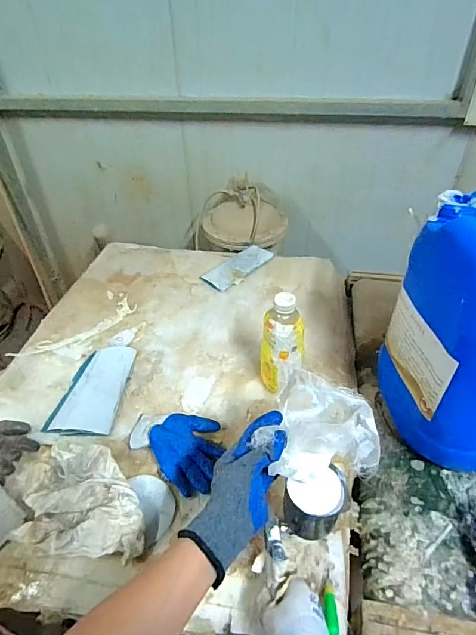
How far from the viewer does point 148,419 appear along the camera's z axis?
0.759m

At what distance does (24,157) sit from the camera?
176.2 cm

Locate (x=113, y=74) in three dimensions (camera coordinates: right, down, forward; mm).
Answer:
(-447, -874, 1439)

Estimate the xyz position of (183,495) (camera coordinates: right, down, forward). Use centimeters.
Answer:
(-9.2, 30.2, 67.8)

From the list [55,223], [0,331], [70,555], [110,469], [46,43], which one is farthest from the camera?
[0,331]

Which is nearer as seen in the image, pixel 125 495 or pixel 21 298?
pixel 125 495

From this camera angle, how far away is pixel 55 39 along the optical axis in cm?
143.9

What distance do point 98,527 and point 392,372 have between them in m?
0.569

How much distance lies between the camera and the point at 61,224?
1.978 meters

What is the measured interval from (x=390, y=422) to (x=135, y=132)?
1418 mm

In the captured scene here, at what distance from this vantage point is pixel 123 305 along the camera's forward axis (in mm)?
1086

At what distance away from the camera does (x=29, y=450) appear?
749 mm

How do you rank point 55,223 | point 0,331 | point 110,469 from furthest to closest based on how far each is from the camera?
1. point 0,331
2. point 55,223
3. point 110,469

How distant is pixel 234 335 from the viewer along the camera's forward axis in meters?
1.007

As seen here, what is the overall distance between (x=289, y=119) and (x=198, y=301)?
84.6cm

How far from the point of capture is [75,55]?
1439 mm

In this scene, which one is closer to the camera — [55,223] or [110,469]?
[110,469]

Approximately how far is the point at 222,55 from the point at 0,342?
187.1 cm

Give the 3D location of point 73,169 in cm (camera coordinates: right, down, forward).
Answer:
(-74.2, -66.7, 180.6)

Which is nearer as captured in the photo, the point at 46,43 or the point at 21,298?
the point at 46,43

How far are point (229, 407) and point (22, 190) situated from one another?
158.5 cm

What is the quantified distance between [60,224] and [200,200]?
2.522 feet

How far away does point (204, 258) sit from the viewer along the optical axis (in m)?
1.281
